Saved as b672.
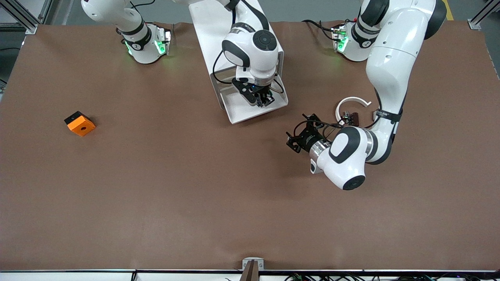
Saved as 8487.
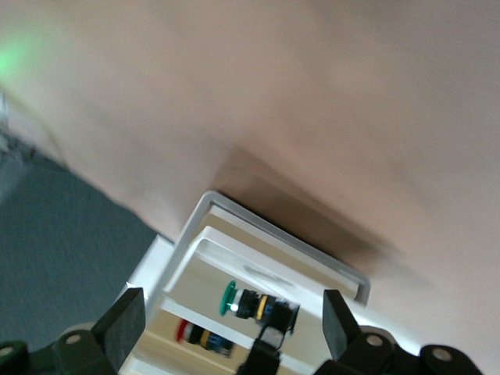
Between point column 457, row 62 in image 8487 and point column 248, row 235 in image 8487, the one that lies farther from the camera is point column 248, row 235 in image 8487.
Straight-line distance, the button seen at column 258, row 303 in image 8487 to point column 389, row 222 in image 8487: 153 mm.
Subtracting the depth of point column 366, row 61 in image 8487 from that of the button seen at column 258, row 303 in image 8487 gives 110 mm.
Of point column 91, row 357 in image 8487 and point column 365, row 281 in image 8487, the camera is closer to point column 91, row 357 in image 8487.
